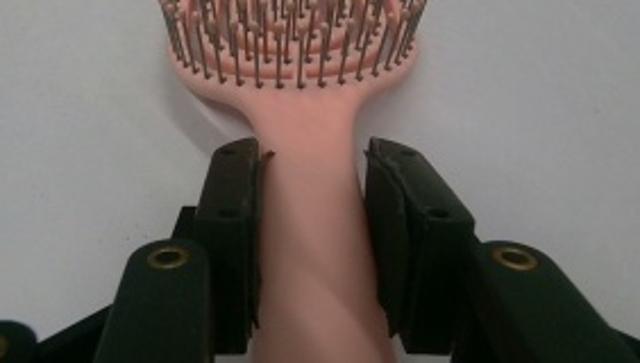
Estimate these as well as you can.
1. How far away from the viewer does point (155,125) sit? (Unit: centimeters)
About 13.0 cm from the camera.
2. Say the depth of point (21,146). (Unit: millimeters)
Point (21,146) sits about 124 mm away.
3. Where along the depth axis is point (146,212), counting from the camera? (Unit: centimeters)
Maybe 11.7 cm.
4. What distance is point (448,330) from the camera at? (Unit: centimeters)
Depth: 7.8 cm.
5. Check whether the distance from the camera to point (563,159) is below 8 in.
Yes.
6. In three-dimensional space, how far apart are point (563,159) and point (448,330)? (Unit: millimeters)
Roughly 75 mm in a straight line.
